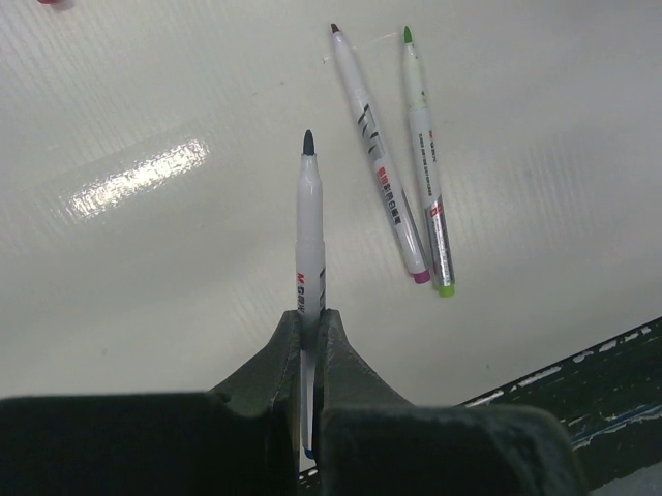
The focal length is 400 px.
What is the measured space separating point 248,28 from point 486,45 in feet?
0.36

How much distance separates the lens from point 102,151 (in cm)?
18.1

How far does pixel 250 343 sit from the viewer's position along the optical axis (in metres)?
0.22

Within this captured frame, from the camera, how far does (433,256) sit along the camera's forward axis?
0.21 m

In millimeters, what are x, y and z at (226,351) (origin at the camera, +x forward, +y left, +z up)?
(219, 60, -55)

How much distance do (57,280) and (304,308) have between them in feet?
0.46

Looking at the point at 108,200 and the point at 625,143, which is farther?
the point at 625,143

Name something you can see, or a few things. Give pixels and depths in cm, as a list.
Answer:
- magenta-tipped pen (378, 166): 19.6 cm
- black rail (579, 373): 25.6 cm
- green-tipped pen (426, 166): 19.6 cm

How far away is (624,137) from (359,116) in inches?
5.74

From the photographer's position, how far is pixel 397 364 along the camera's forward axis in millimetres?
236

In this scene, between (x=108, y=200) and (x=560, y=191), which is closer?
(x=108, y=200)

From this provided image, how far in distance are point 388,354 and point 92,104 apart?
19.5 cm

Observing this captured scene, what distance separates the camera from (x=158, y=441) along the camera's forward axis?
3.2cm

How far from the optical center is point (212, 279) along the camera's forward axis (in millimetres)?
206

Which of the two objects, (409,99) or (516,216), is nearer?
(409,99)

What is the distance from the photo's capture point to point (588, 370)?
0.841ft

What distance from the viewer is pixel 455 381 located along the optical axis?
24.6cm

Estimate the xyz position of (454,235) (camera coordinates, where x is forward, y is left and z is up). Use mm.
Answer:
(217, -64, 9)
